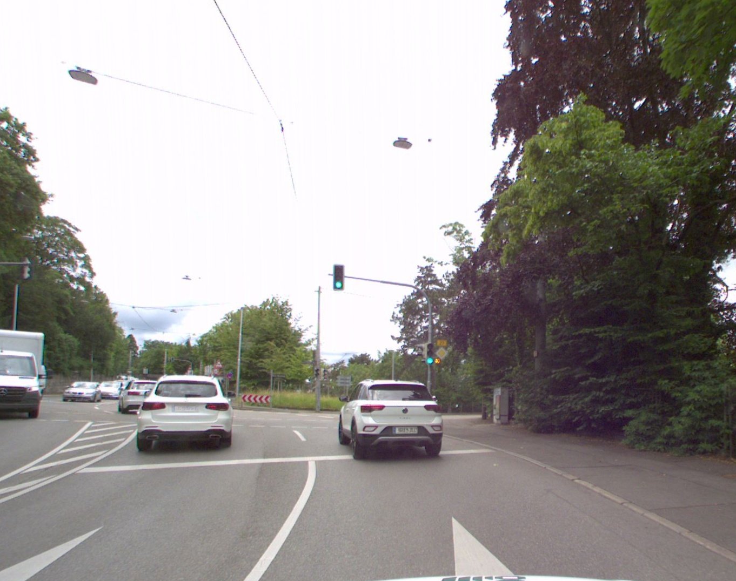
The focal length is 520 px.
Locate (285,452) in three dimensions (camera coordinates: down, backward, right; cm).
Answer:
(349, -1164, -174)

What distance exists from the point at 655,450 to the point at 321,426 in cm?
1190

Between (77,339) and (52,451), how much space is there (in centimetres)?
6074

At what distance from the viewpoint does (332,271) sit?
21053 mm

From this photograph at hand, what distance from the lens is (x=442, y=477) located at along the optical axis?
312 inches

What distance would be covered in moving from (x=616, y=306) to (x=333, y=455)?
303 inches

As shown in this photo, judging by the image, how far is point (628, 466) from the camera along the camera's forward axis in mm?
8065

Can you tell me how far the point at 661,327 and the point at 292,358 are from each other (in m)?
48.7

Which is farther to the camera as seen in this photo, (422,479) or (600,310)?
(600,310)

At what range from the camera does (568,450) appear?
1039 centimetres

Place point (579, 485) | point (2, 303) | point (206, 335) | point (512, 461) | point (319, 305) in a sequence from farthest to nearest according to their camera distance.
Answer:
point (206, 335) > point (2, 303) > point (319, 305) > point (512, 461) > point (579, 485)

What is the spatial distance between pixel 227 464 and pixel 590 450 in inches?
285

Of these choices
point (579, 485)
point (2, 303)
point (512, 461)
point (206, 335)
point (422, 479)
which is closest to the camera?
point (579, 485)

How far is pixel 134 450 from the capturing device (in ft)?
40.7

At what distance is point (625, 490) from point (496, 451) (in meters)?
4.66

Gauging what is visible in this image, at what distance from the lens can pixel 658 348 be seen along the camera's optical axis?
10.3 m

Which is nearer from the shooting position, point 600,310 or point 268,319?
point 600,310

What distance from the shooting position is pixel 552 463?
8.62 meters

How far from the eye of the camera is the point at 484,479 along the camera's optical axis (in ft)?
25.0

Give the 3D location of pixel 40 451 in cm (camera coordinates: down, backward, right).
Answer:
(348, -1245, -679)

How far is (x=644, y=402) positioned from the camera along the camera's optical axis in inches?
445

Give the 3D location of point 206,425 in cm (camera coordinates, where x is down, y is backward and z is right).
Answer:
(277, -1130, -318)
